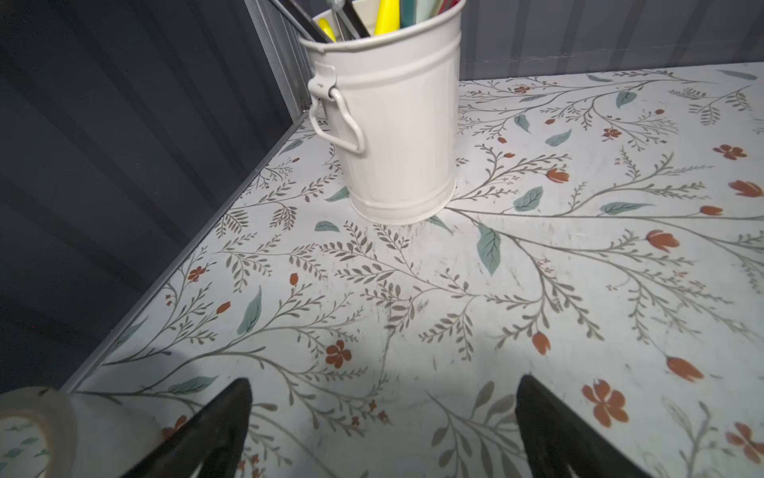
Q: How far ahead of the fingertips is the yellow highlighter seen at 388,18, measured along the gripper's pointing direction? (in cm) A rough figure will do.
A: Estimated 15 cm.
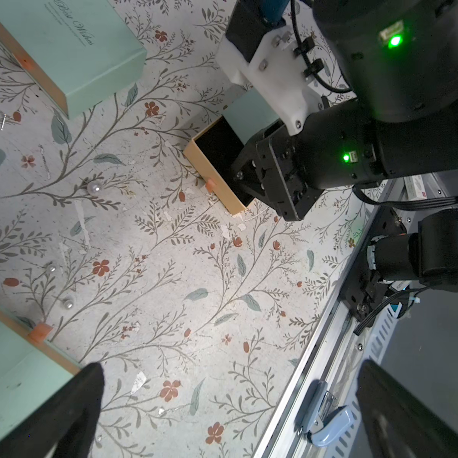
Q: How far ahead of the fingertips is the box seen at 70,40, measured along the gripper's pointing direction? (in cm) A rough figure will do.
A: Estimated 19 cm.
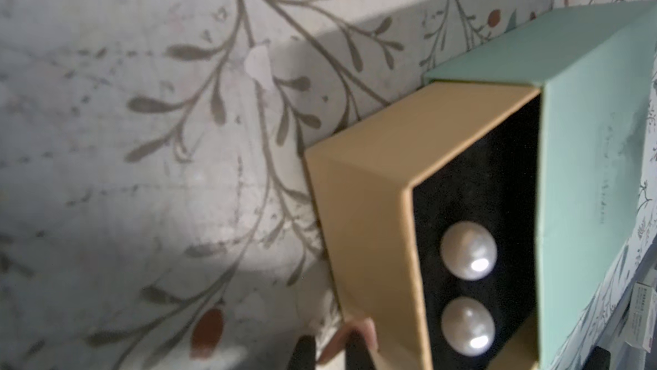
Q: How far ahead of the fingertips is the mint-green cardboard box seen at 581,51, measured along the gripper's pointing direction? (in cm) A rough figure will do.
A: Estimated 4 cm.
